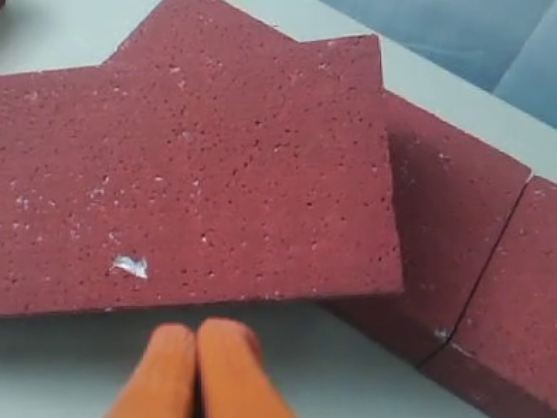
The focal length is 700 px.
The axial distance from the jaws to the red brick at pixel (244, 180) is 198 millimeters.
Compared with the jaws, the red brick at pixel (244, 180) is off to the right.
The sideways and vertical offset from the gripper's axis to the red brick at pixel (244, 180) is 22 millimeters to the right and 35 millimeters down.
